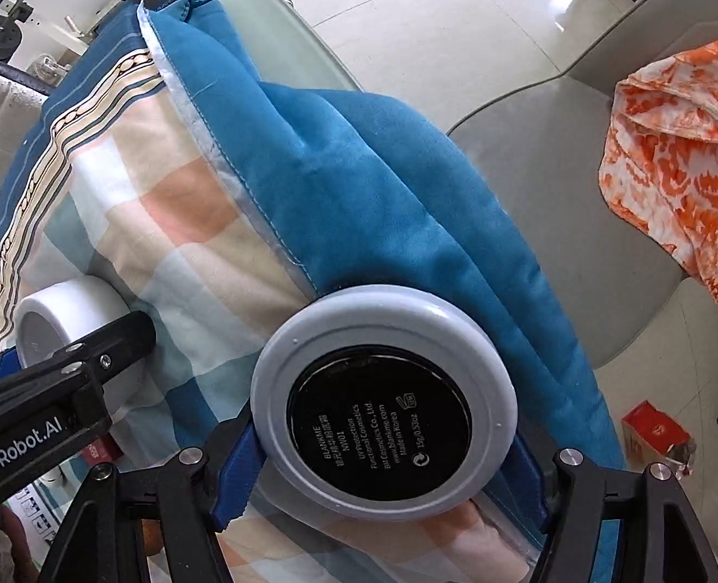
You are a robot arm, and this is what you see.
Q1. Roughly how much farther back than the black label @ (383, 421) is the surface at (603, 158)? Use meters. Number only.
A1. 0.272

Q2. Checking: how far is the grey chair @ (572, 174) from my camera right now? Use meters. Number only.
A2. 0.364

Q3. How far is the surface at (225, 515) from where the picture was taken? Use meters. Number only.
A3. 0.062

